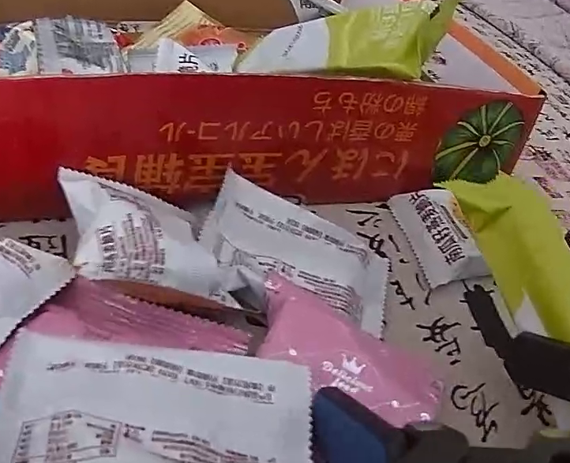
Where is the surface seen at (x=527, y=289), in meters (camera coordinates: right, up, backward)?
(0.087, -0.019, -0.196)

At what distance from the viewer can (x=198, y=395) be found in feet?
0.46

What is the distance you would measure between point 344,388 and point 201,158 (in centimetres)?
11.4

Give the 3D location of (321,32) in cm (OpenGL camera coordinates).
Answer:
(2.2, 10.3, -29.6)

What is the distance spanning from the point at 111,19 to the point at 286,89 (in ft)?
0.76

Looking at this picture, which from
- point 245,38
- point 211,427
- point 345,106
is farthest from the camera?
point 245,38

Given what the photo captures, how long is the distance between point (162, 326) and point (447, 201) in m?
0.16

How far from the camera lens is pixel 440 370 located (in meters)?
0.22

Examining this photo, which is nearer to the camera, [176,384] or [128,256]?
[176,384]

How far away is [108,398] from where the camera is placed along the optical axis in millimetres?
135

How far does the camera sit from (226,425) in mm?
136

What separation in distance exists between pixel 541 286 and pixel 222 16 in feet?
1.07

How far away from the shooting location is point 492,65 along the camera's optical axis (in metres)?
0.33

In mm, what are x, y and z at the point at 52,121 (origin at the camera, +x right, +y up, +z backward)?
(-84, 41, -203)

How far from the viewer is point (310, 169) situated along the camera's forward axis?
0.874 feet

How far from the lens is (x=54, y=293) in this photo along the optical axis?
180mm

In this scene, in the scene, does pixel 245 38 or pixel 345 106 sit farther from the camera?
pixel 245 38

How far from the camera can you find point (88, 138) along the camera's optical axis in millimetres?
214

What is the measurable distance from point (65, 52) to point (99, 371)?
16.7 cm

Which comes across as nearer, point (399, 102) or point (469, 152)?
point (399, 102)

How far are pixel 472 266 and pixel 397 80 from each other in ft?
0.29

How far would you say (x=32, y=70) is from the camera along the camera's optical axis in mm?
228

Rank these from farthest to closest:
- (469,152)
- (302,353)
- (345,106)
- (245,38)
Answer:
(245,38)
(469,152)
(345,106)
(302,353)
